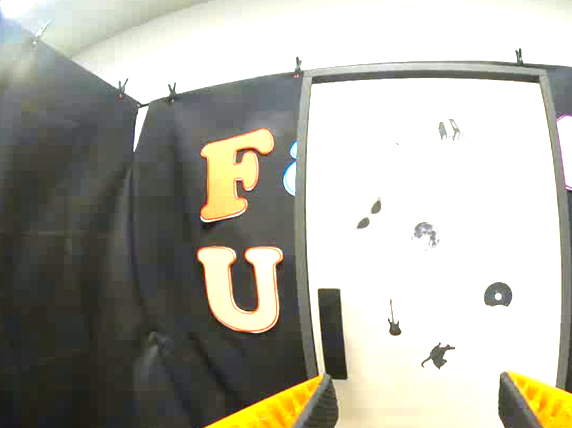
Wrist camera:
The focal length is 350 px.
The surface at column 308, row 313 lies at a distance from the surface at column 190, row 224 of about 748 mm.
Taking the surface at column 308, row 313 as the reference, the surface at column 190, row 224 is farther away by 650 mm.
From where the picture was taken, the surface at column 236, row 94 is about 1155 mm away.
